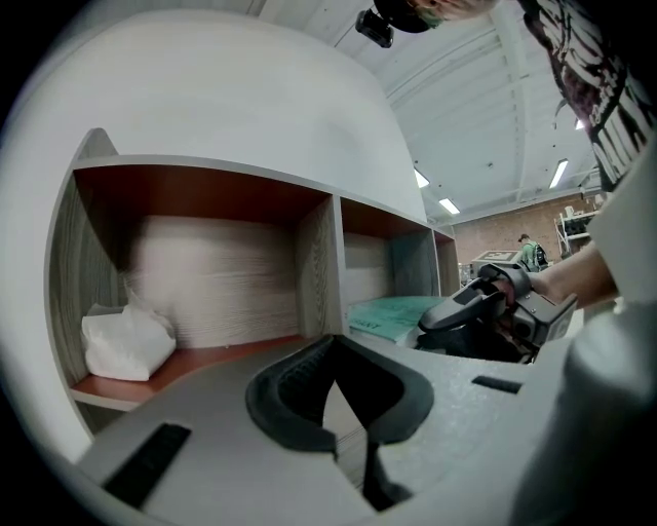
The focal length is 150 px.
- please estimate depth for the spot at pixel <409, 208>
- 572 mm
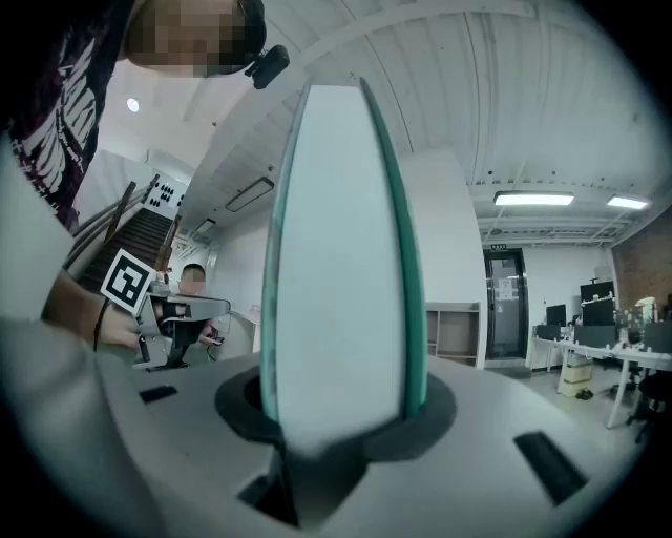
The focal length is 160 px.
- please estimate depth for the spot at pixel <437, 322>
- 870 mm
